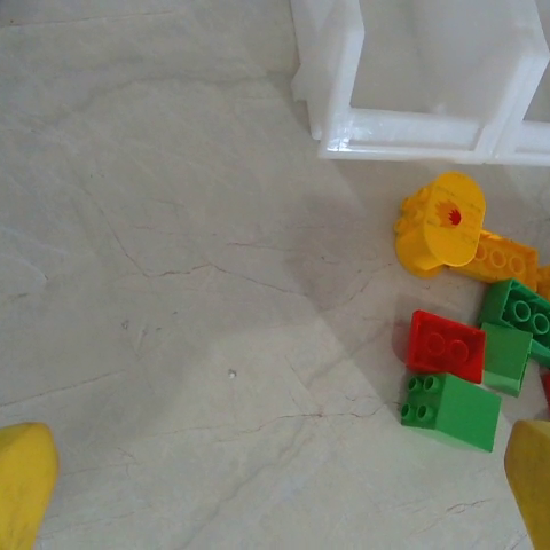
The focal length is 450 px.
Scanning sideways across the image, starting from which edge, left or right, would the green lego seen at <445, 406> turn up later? left
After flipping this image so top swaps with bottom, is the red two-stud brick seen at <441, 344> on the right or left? right
